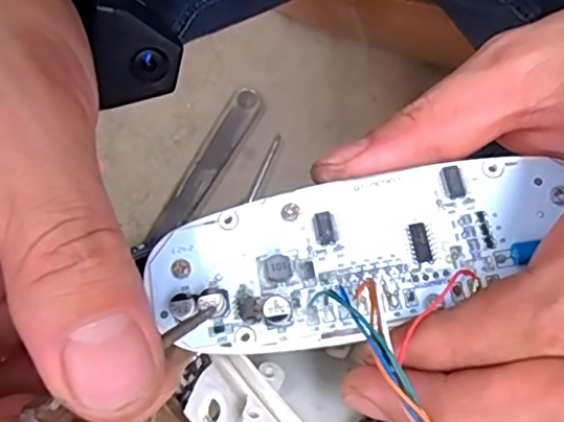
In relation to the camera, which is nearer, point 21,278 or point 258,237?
point 21,278

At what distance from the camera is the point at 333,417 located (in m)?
0.159

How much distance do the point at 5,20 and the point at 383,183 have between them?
0.095 meters

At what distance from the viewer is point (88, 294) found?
0.358 ft

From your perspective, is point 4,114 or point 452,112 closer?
point 4,114

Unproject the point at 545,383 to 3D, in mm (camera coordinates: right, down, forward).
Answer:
(55, 36, 128)

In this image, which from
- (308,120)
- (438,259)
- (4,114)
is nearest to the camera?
(4,114)

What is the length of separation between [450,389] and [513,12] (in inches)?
12.40

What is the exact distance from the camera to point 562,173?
0.157 metres

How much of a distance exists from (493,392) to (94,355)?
82mm

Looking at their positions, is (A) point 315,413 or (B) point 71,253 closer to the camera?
(B) point 71,253

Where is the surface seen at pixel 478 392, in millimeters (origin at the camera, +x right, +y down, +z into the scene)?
(42, 39, 133)

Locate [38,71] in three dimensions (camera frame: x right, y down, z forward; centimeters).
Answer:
(-4.5, -2.6, 11.3)

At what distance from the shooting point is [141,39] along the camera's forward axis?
18.6 centimetres

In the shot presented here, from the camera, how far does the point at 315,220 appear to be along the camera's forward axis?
0.159 meters

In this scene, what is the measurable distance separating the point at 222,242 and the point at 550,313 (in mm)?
79

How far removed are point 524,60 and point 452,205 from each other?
43 mm

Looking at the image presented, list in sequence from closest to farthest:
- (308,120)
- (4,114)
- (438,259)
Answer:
1. (4,114)
2. (438,259)
3. (308,120)

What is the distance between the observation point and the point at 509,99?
0.160 m

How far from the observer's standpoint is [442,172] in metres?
0.160

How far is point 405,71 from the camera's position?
714 mm

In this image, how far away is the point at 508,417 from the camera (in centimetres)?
13.0
